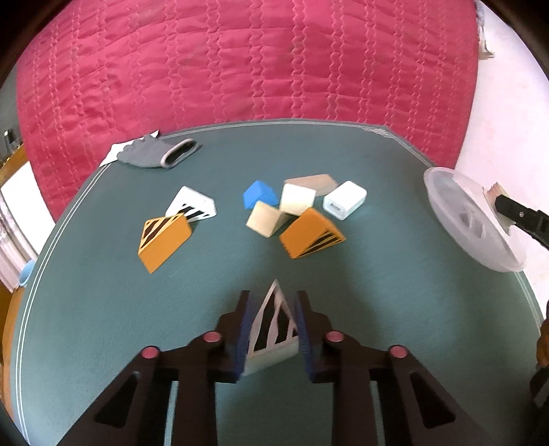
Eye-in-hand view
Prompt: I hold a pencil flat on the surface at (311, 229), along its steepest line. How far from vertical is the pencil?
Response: 45°

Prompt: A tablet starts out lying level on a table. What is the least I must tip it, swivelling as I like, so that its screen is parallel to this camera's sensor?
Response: 47°

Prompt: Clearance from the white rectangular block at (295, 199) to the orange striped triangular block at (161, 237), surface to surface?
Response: 89 mm

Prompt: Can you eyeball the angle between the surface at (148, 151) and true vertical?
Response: 84°

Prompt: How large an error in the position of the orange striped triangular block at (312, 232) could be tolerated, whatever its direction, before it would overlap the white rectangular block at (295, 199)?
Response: 10 mm

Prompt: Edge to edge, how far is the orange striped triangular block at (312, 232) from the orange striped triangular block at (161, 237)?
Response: 86 mm

